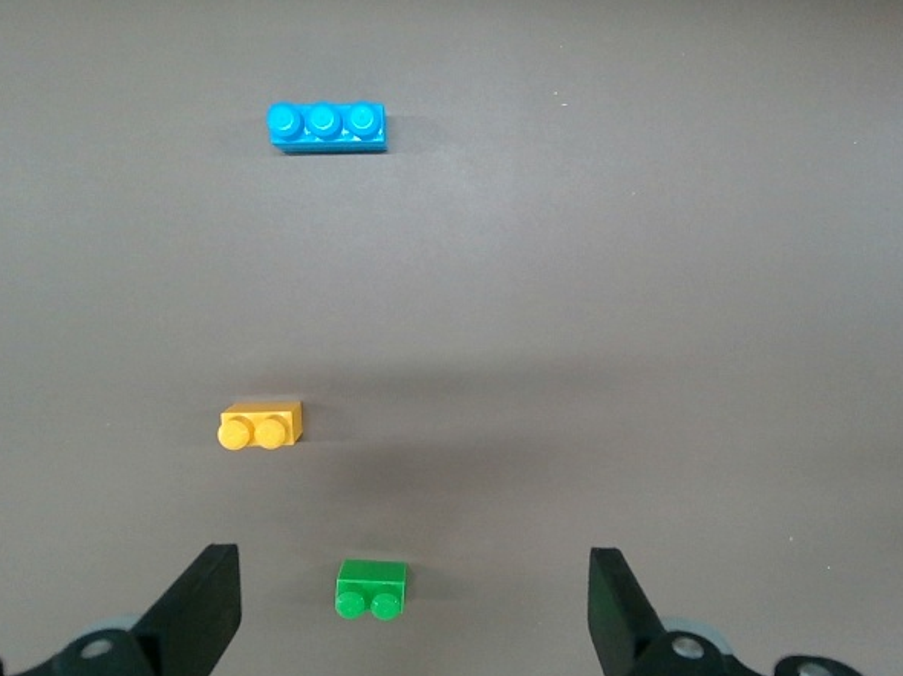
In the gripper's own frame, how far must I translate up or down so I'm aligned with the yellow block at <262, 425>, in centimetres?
4.3 cm down

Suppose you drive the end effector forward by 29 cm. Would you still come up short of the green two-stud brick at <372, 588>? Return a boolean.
True

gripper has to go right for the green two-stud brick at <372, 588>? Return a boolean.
False

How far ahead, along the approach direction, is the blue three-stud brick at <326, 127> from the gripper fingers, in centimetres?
33.5 cm

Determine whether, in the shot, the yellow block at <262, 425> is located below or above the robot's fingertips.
Above

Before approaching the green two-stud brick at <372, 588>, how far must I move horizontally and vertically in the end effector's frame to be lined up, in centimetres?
6.7 cm to the left, then 20.4 cm down

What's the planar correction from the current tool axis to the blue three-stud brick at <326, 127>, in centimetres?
9.4 cm to the left, then 20.4 cm up

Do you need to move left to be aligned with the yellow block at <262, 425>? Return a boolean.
True

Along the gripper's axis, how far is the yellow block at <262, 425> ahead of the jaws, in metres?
0.338 m

